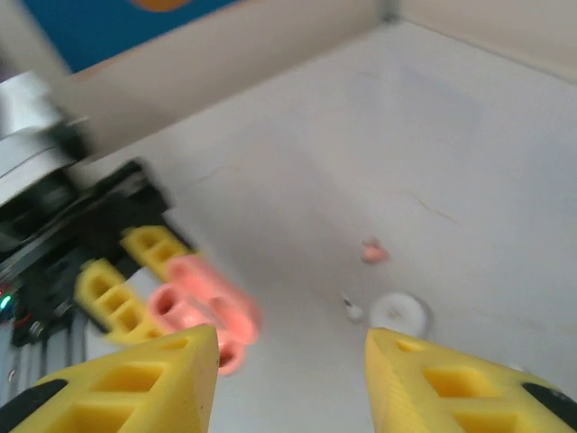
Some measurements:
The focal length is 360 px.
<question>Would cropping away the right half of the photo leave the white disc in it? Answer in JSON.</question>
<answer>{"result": "no"}</answer>
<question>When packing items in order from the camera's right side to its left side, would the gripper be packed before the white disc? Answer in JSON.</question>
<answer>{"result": "no"}</answer>
